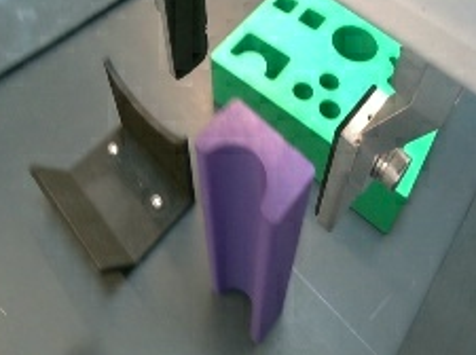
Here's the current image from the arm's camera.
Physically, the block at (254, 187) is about fifteen centimetres in length.
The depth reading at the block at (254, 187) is nineteen centimetres.
